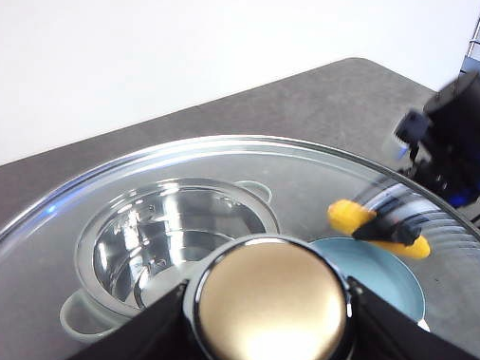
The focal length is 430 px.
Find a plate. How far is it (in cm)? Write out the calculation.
Location: (390, 275)
Edge pixels: (323, 239), (424, 300)
Size in pixels = √((424 - 323)² + (300 - 239)²) = 118 px
Physical size ≈ 17.1 cm
Distance = focal length × physical size / size in pixels = 430 × 17.1 / 118 = 62.3 cm
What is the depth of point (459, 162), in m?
0.44
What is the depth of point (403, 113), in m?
1.03
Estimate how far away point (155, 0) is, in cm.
82.8
